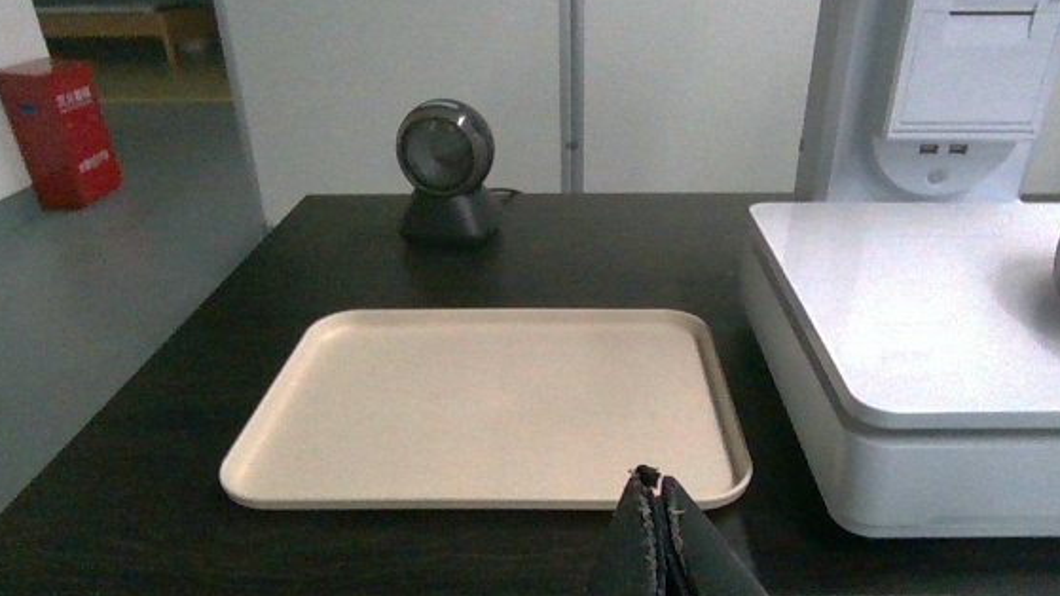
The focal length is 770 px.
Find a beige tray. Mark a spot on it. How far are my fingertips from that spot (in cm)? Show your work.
Where the fingertips would meet: at (648, 514), depth ≈ 10.0 cm
Beige tray: at (493, 410), depth ≈ 49.7 cm
Ahead = object depth − fingertip depth = 49.7 − 10.0 = 39.7 cm
Right of the fingertips ≈ -6.6 cm
Down from the fingertips ≈ 2.2 cm
Distance = √(ahead² + right² + down²) = √(39.7² + (-6.6)² + 2.2²) = 40.3 cm
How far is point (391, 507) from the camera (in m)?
0.41
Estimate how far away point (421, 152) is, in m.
0.71
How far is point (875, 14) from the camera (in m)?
0.58
